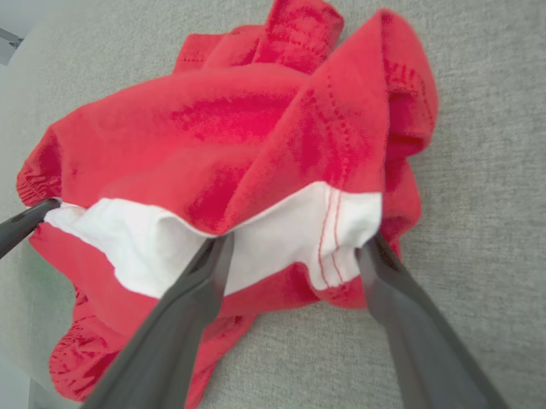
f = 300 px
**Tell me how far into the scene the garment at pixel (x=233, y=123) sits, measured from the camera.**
approx. 5.1 in

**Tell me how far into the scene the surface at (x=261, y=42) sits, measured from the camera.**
approx. 5.0 in

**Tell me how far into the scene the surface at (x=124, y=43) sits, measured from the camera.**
approx. 9.6 in

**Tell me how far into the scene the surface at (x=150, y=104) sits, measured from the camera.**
approx. 5.9 in

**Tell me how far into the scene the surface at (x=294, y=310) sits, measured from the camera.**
approx. 5.2 in

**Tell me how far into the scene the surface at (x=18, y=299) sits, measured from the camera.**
approx. 11.7 in

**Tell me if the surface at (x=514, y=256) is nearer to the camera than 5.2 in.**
yes

